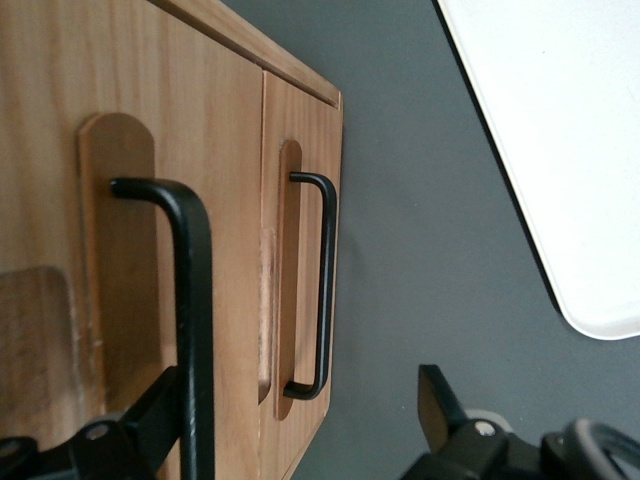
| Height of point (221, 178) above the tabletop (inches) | 8.4 |
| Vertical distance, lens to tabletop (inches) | 15.0 |
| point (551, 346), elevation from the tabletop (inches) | 0.0 |
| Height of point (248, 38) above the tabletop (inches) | 7.3 |
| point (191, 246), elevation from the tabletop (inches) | 11.1 |
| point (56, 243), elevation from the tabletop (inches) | 11.9 |
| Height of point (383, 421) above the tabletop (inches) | 0.0 |
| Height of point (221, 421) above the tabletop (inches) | 8.5 |
